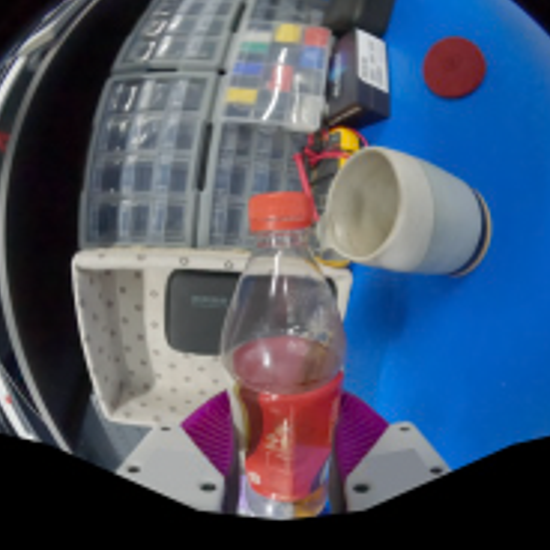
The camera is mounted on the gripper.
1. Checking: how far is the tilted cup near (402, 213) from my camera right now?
11.8 cm
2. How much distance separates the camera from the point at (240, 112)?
28.4 cm
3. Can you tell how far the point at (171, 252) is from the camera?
28.1 cm
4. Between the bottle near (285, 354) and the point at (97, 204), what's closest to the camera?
The bottle near (285, 354)
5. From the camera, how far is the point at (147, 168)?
30.8 cm
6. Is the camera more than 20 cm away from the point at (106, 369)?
Yes
